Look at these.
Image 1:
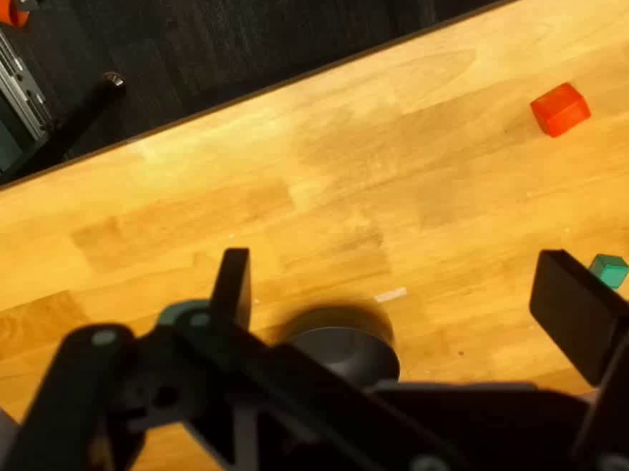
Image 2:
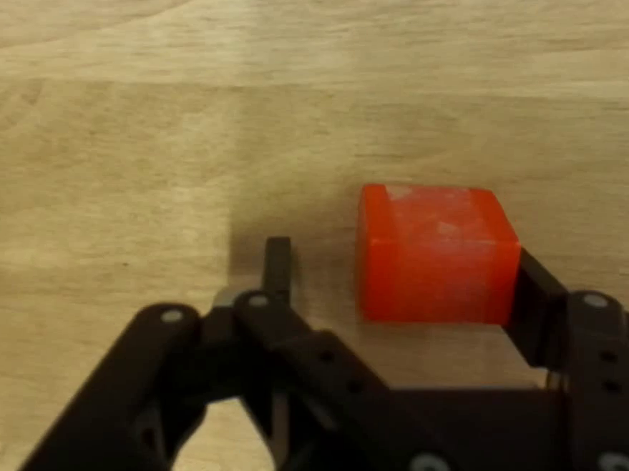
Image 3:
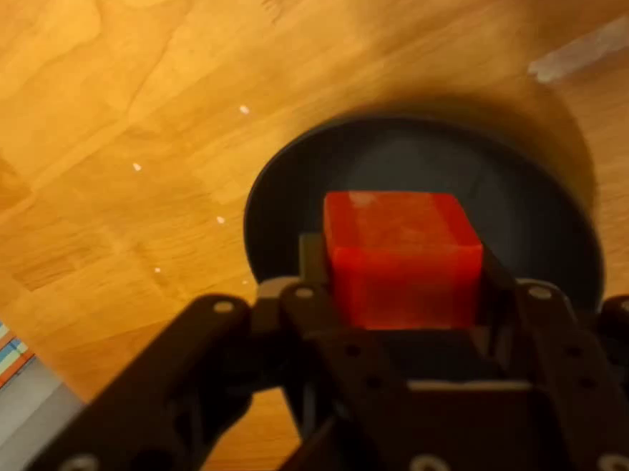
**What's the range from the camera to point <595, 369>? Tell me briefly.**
About 0.094 meters from the camera.

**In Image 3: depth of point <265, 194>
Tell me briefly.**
About 0.260 meters from the camera.

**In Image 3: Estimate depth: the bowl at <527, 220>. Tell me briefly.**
The camera is 0.277 meters from the bowl at <527, 220>.

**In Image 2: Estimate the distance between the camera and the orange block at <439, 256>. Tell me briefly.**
Estimated at 0.137 meters.

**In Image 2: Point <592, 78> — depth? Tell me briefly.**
0.154 meters.

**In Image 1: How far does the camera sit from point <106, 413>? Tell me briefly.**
It's roughly 0.086 meters from the lens.

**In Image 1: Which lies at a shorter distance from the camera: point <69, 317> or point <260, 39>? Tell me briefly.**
I'd say point <69, 317>.

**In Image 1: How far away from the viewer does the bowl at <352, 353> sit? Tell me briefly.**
0.727 meters, roughly.

